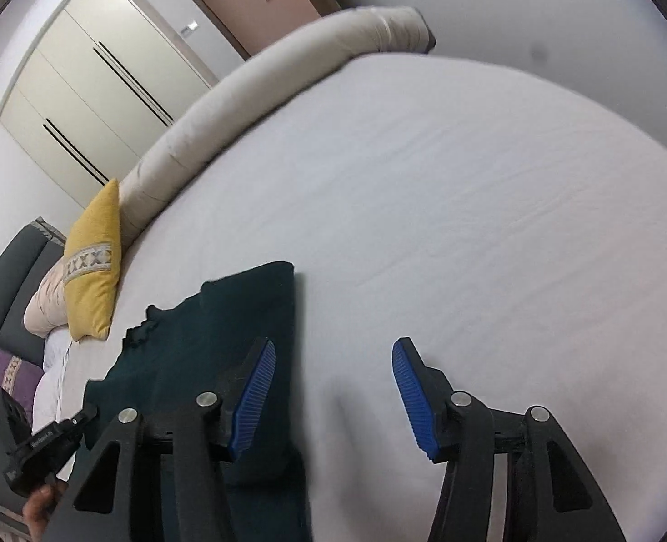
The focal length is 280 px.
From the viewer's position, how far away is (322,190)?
273 mm

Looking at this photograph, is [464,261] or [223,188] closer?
[464,261]

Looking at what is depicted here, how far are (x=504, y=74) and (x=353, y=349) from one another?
13.05 inches

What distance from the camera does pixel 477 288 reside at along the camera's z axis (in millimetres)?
139

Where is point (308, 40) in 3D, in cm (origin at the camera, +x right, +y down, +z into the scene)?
(-5.3, -51.8, 46.5)

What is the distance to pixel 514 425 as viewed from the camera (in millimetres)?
65

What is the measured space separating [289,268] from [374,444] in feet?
0.476

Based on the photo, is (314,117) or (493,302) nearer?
(493,302)

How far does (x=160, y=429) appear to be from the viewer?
6.1 cm

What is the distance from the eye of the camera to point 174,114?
5.624 ft

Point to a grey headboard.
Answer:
[13, 272]

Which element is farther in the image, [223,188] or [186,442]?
[223,188]

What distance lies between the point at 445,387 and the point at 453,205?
133mm

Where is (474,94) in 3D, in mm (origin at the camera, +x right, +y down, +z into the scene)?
(149, -185, 221)

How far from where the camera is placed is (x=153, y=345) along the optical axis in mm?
295

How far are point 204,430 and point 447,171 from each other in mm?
218

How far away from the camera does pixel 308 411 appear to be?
15.2cm

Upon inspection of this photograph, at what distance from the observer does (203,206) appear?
0.463 metres
